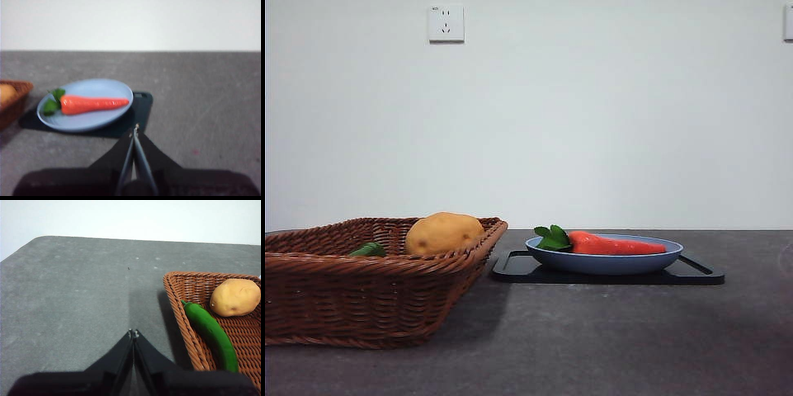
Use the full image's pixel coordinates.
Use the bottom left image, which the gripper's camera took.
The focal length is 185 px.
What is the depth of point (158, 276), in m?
0.477
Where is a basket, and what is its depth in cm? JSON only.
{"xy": [175, 302], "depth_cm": 27.0}
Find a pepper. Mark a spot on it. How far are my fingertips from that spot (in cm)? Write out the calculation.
Where the fingertips would meet: at (133, 335), depth ≈ 13.3 cm
Pepper: at (210, 332), depth ≈ 25.7 cm
Ahead = object depth − fingertip depth = 25.7 − 13.3 = 12.4 cm
Right of the fingertips ≈ 10.6 cm
Down from the fingertips ≈ 2.0 cm
Straight-line distance = √(ahead² + right² + down²) = √(12.4² + 10.6² + 2.0²) = 16.4 cm
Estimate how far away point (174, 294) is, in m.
0.287
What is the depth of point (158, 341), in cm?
28.7
